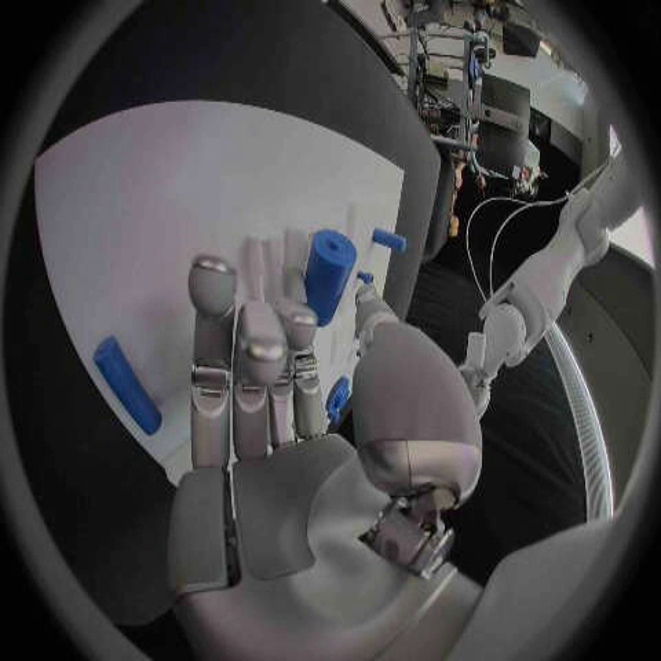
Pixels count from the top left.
(1) If you measured straight from the surface at (215, 182) to the surface at (311, 179) with a ruler, what would you get?
Solution: 7.3 cm.
(2) Can the camera see the upright blue cylinder right now?
Solution: Yes.
(3) Find which of the surface at (322, 338) and the surface at (203, 186) lies farther from the camera.
Solution: The surface at (322, 338).
